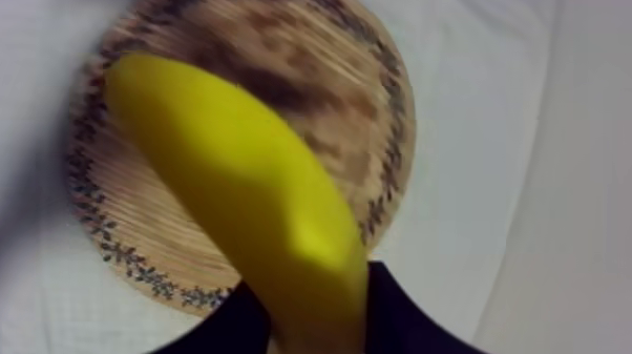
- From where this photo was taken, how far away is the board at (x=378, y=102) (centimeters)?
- 35.6cm or so.
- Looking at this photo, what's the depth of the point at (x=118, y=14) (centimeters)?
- It's roughly 25.6cm from the lens.
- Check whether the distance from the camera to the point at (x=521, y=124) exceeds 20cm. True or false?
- True
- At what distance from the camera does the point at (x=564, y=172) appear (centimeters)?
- Around 44.5cm.
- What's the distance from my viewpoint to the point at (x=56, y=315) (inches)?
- I'd say 11.2in.
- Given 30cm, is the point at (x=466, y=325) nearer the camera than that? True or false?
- False
